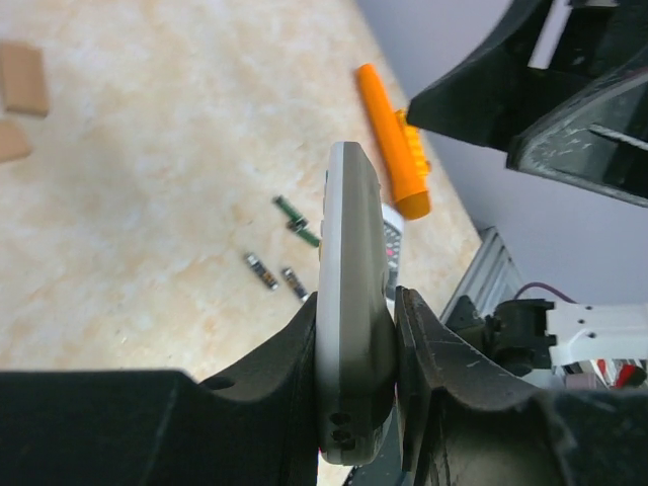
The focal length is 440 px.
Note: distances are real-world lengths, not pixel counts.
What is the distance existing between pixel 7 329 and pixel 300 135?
34.1cm

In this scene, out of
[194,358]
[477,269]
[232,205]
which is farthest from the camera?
[477,269]

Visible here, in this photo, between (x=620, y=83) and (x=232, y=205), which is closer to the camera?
(x=620, y=83)

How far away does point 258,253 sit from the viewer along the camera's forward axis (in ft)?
1.44

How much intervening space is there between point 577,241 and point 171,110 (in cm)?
69.5

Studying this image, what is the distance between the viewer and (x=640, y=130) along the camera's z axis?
0.18 m

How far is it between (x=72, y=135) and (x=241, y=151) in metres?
0.15

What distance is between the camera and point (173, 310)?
1.203 ft

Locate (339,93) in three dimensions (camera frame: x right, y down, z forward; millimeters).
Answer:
(23, -205, 601)

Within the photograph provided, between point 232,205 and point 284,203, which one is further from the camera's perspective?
point 284,203

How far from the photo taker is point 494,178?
776 millimetres

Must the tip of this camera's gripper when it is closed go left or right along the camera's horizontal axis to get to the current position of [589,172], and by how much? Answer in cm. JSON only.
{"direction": "right", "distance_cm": 9.8}

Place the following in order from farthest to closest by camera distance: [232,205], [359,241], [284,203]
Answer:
[284,203], [232,205], [359,241]

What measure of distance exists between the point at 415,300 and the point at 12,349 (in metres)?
0.27

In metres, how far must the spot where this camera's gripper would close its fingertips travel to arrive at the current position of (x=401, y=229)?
0.45

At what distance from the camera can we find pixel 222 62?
47.4cm

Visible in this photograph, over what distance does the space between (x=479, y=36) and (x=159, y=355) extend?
649 millimetres

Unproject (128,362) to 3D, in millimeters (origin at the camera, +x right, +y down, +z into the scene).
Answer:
(-142, 88, 334)

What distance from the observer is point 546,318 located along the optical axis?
1.644ft

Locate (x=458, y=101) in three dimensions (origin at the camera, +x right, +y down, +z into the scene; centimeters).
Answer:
(7.0, -7.4, 22.3)

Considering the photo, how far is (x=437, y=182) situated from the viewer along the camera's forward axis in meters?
0.73

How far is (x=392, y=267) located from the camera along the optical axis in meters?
0.55

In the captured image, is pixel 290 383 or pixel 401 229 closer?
pixel 290 383

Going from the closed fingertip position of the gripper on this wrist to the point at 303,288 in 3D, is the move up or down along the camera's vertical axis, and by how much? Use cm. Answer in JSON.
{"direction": "down", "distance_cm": 2.7}

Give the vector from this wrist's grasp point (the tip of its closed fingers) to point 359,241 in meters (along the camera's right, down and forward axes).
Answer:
(-0.003, -0.020, -0.011)

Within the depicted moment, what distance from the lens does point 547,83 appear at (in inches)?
8.99

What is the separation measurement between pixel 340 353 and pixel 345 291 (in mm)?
20
